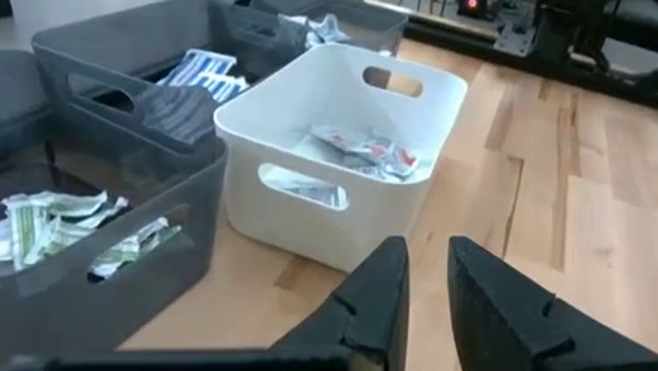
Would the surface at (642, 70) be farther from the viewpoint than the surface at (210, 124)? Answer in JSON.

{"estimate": true}

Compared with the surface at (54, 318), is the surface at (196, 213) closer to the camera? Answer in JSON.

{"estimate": false}

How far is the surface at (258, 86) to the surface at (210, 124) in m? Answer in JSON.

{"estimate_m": 0.039}

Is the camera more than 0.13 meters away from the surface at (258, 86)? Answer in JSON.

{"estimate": true}

